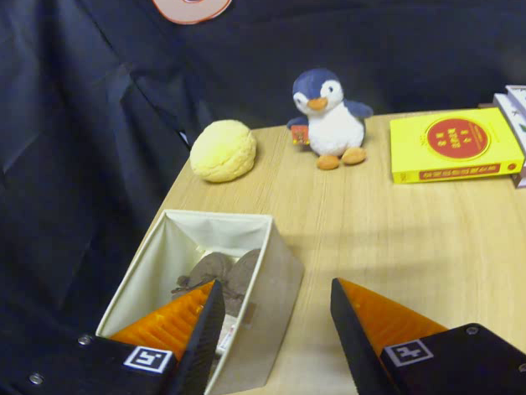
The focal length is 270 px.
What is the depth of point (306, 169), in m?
0.596
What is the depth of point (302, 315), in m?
0.369
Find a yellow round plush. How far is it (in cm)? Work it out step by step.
Pixel: (223, 151)
Opposite edges: (191, 151), (256, 151)
Apparent size = 256 - 191 = 65 px
True size ≈ 14.9 cm
Distance = focal length × true size / apparent size = 270 × 14.9 / 65 = 61.9 cm
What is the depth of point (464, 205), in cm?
39.9
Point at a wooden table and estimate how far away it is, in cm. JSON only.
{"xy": [451, 255], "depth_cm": 34.9}
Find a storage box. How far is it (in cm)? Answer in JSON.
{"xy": [266, 298], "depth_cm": 28.5}
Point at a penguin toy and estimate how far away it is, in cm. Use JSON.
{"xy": [330, 119], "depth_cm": 52.8}
